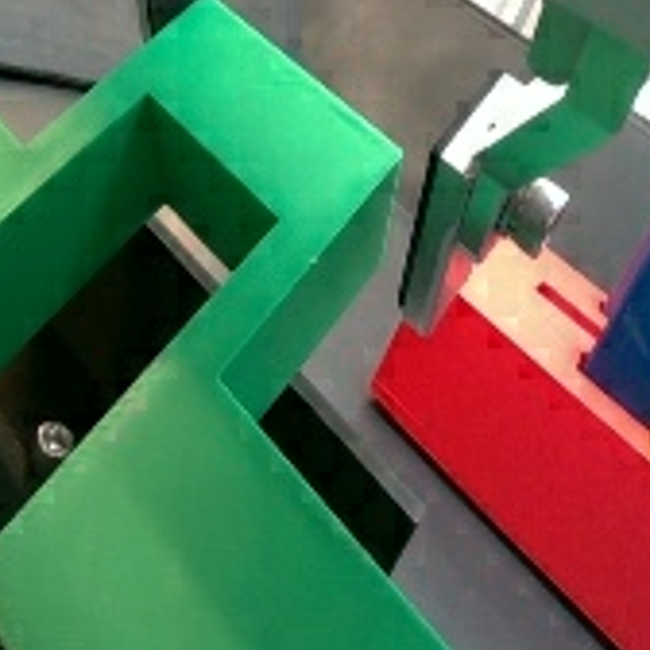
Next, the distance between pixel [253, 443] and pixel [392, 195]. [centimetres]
about 5.7 centimetres
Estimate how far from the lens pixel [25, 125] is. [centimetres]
about 27.7 centimetres
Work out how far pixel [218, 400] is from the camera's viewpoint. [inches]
about 4.0 inches
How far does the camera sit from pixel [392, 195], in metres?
about 0.135 metres
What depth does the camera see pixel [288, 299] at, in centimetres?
about 11.4 centimetres
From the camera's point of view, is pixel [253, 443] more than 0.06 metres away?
yes
